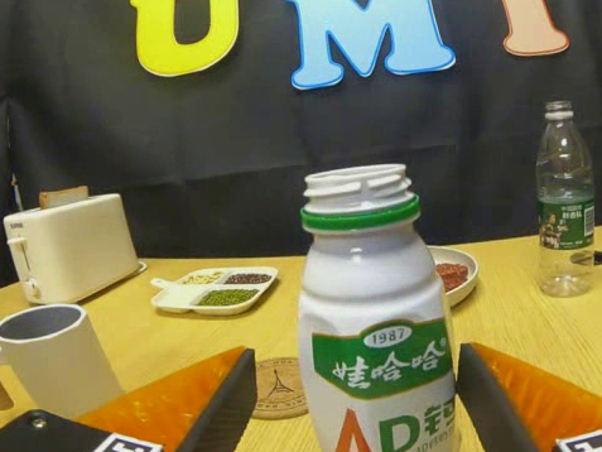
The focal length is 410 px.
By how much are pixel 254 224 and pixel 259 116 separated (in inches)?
11.24

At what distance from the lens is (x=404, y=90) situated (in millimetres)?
815

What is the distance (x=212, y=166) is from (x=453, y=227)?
581 millimetres

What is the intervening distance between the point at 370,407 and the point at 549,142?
0.372 m

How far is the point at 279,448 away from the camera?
0.245 metres

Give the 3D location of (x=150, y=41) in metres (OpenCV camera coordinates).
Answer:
(-0.426, -0.554, 0.964)

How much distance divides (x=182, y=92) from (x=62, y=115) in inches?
17.84

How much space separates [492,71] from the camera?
0.754 meters

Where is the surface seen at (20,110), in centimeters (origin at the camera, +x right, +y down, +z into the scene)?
(-97.6, -41.0, 111.9)

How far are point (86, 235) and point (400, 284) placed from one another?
707 mm

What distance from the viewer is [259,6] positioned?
868 mm

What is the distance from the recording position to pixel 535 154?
2.505 feet

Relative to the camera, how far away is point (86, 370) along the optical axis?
26.8cm

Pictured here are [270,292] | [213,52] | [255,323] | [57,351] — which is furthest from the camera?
[213,52]

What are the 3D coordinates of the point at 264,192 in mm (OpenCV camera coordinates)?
(-85, -87, 949)

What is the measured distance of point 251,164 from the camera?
945 mm

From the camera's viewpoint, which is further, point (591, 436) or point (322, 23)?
point (322, 23)

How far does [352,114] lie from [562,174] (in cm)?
57.2

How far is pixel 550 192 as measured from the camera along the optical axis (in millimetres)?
363

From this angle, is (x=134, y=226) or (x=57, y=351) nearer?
(x=57, y=351)

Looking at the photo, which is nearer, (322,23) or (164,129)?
(322,23)

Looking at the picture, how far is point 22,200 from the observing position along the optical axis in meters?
1.180

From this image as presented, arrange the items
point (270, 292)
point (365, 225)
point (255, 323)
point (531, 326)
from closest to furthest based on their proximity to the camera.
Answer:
point (365, 225) < point (531, 326) < point (255, 323) < point (270, 292)
